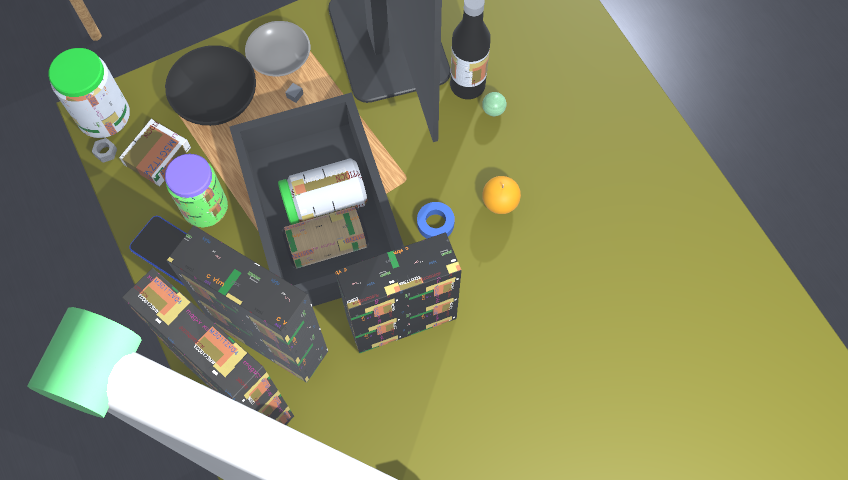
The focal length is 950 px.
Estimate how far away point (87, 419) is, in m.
2.120
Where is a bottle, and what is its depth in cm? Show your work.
Position in the image: (470, 52)
Edges: (452, 48), (489, 50)
Size in pixels = √((489 − 452)² + (50 − 48)²) = 37 px
Real size ≈ 5.7 cm
Depth = focal length × real size / size in pixels = 950 × 5.7 / 37 = 146.4 cm
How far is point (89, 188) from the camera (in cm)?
233.3
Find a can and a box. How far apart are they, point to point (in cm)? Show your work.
Can: pixel (325, 237), depth ≈ 143.0 cm
Box: pixel (154, 151), depth ≈ 152.8 cm
Offset across the image ≈ 31.6 cm
Depth offset = 152.8 − 143.0 = 9.8 cm
Straight-line distance = √(offset across the image² + depth offset²) = √(31.6² + 9.8²) = 33.1 cm
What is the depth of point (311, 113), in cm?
150.7
